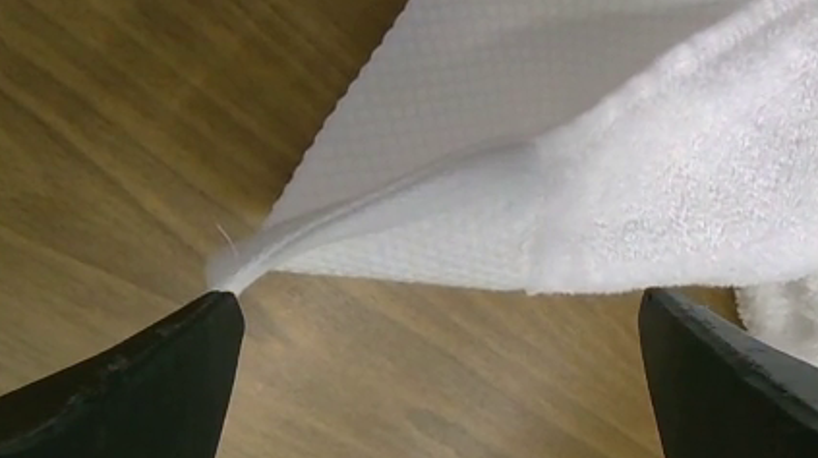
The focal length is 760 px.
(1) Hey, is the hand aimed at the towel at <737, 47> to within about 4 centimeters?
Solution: No
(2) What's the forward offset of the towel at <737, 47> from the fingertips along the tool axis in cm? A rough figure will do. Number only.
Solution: 7
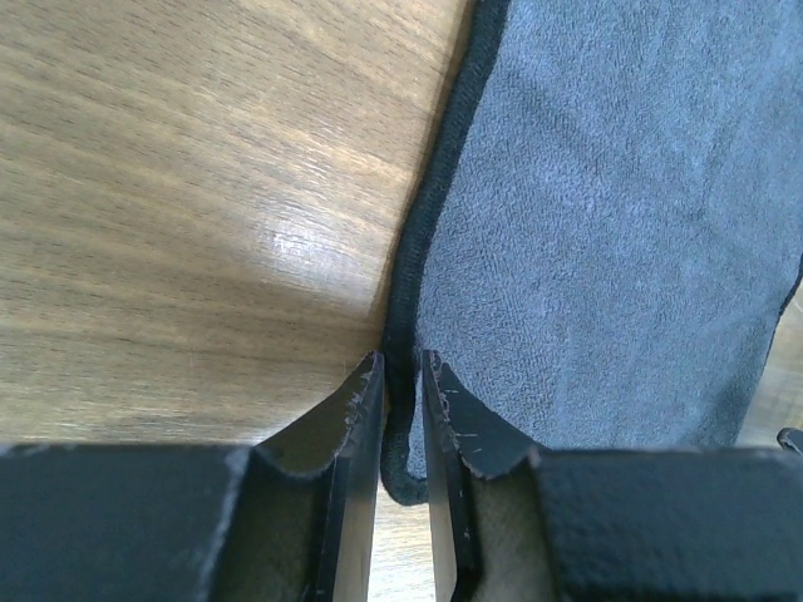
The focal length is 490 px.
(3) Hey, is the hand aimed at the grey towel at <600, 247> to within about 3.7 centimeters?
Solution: No
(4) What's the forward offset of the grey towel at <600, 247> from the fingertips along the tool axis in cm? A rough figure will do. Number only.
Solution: 5
